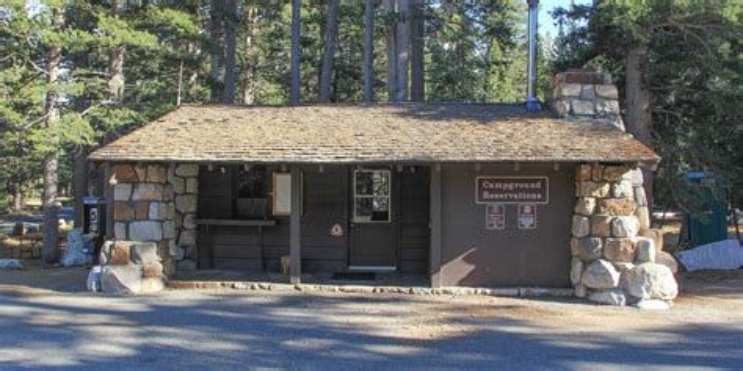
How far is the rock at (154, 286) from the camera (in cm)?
1227.3
